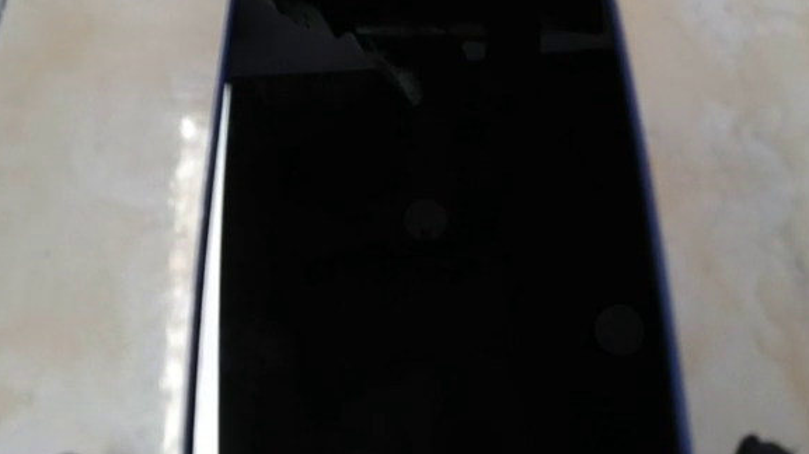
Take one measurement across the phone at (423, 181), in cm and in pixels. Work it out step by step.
True size ≈ 7.1 cm
Opposite edges: (208, 181), (648, 181)
Size in pixels = 648 − 208 = 440 px
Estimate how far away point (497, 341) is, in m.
0.10
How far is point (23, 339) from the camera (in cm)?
10.7
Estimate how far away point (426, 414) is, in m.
0.09
